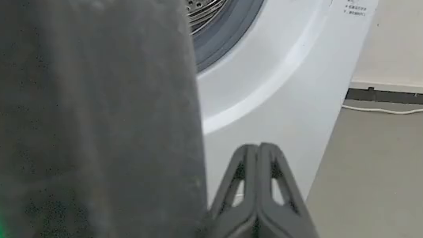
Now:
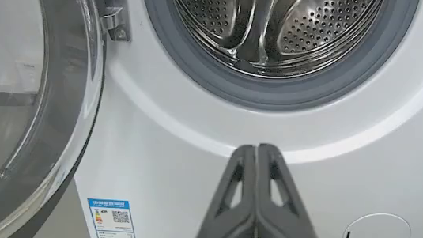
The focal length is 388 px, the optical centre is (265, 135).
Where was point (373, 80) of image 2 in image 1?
[226, 58]
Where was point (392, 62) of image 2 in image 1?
[246, 39]
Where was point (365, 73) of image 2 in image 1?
[217, 51]
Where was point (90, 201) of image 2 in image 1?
out of view
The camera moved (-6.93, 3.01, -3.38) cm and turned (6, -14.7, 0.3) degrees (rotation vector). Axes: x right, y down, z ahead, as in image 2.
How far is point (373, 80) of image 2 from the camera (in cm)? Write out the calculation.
Match in image 1: (226, 58)
Lens distortion: small
With the camera's turn undone = (226, 58) rotated by (-6, 14.7, -0.3) degrees = (326, 99)
Parallax in x = 326 - 373 = -47 px
Pixels from centre = 326 - 265 = 61 px
Depth = (focal length * move right - pixels from centre * move ahead) / parallax = (388 * (-6.93) - 61 * (-3.38)) / (-47) = (-2688.84 - (-206.18)) / (-47) = -2482.66 / (-47) = 52.8 cm
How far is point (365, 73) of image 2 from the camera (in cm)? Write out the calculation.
Match in image 1: (217, 51)
Lens distortion: small
With the camera's turn undone = (217, 51) rotated by (-6, 14.7, -0.3) degrees = (317, 93)
Parallax in x = 317 - 365 = -48 px
Pixels from centre = 317 - 265 = 52 px
Depth = (focal length * move right - pixels from centre * move ahead) / parallax = (388 * (-6.93) - 52 * (-3.38)) / (-48) = (-2688.84 - (-175.76)) / (-48) = -2513.08 / (-48) = 52.4 cm
